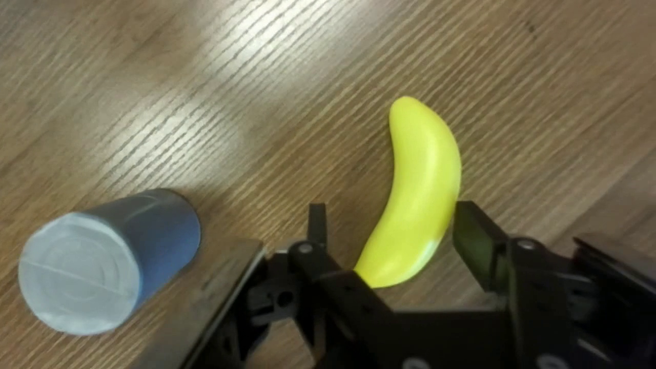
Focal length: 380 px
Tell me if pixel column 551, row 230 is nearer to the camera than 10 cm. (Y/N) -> N
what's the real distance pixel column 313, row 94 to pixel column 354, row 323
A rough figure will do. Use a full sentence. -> The segment joining pixel column 313, row 94 and pixel column 354, row 323 has a length of 13 cm.
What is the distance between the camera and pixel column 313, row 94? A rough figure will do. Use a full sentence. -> Seen from the camera, pixel column 313, row 94 lies at a depth of 19 cm.
